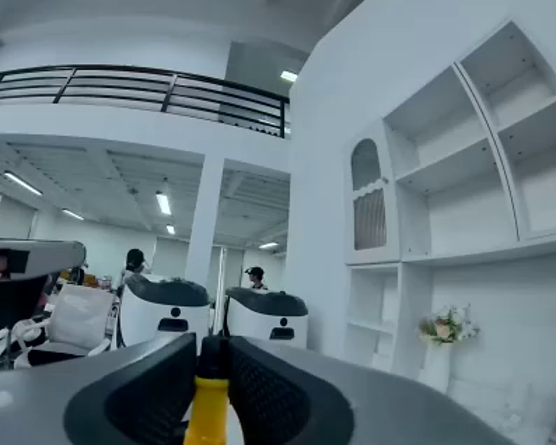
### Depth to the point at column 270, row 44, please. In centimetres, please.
around 303.1 cm

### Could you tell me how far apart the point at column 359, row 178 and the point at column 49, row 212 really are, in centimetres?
around 753.5 cm

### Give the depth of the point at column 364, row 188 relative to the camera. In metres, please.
around 0.988 m

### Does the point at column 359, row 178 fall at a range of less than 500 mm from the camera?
no

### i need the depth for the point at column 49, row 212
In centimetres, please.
around 390.0 cm

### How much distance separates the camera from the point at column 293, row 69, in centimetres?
around 354.1 cm

